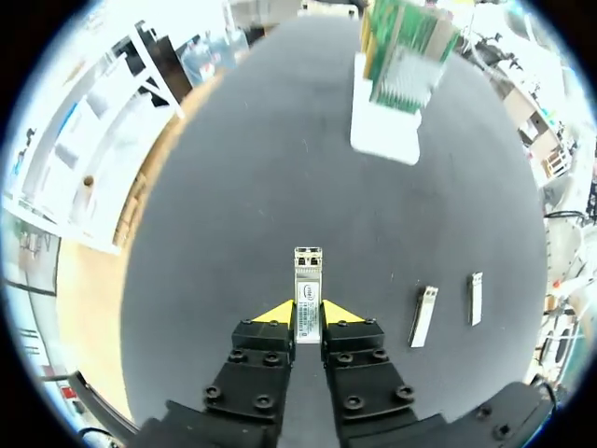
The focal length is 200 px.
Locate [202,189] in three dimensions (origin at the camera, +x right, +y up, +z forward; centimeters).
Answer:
(-10.8, 3.9, 17.9)

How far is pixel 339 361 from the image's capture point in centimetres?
6.1

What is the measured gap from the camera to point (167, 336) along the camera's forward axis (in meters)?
0.14

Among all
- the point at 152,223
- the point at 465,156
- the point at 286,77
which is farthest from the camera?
the point at 286,77

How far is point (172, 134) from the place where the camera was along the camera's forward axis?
1115 mm

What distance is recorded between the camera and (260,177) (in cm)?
18.2

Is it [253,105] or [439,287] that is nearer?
[439,287]

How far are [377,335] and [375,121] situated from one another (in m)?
0.22

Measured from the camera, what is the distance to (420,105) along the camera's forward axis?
0.468ft

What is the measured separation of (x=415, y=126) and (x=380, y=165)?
94mm

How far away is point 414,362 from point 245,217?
216 millimetres

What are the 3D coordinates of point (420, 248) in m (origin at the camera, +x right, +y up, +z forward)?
(0.108, -0.020, 0.166)

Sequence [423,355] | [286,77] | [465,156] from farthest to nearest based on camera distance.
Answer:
[286,77] → [465,156] → [423,355]

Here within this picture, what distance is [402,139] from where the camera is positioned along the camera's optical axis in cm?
19.2

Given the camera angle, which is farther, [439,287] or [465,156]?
[465,156]

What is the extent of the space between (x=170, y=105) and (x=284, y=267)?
1.64m

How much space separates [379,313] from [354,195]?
10.9 cm

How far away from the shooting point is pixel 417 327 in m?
0.14

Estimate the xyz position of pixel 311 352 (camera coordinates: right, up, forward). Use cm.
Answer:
(0.3, -10.5, 14.3)

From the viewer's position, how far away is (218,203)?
6.92 inches

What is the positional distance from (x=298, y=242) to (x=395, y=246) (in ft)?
0.29

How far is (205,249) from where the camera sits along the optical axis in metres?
0.16

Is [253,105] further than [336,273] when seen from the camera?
Yes
